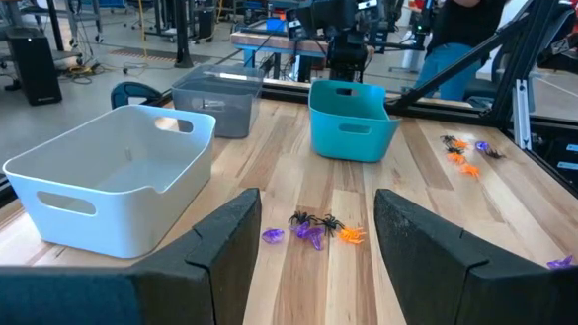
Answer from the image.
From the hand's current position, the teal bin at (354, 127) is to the right.
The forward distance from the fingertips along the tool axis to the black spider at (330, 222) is 22.5 cm.
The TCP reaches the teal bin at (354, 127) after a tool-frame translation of 8.3 cm right, 7.8 cm down and 37.1 cm forward.
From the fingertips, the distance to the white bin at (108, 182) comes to 38.5 cm.
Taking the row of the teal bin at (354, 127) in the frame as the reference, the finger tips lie below it.
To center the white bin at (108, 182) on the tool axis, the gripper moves 24.6 cm left and 12.2 cm down.
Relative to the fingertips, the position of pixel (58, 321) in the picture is lower.
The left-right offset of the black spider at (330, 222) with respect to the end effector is 3.4 cm right.
